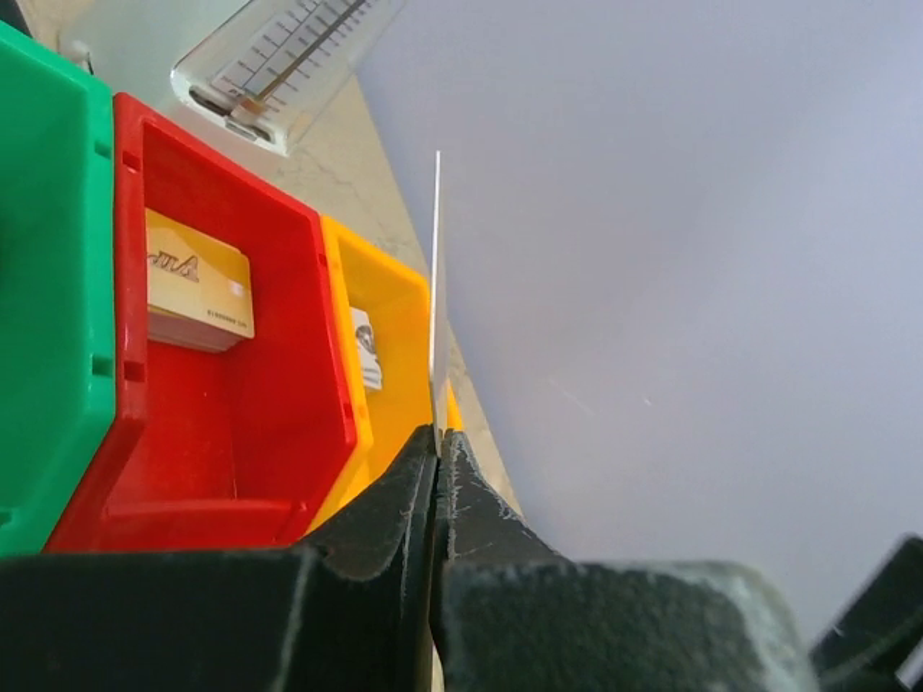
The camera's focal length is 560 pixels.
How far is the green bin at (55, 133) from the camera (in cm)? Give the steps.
Actual span: about 16.6 cm
Edges: (57, 56), (57, 521)
Span in pixels = 521 - 56 = 465 px
Depth = focal length * actual span / span in pixels = 560 * 16.6 / 465 = 20.0 cm
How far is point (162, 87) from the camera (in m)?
0.269
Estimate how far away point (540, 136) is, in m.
0.606
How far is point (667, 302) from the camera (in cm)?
56.9
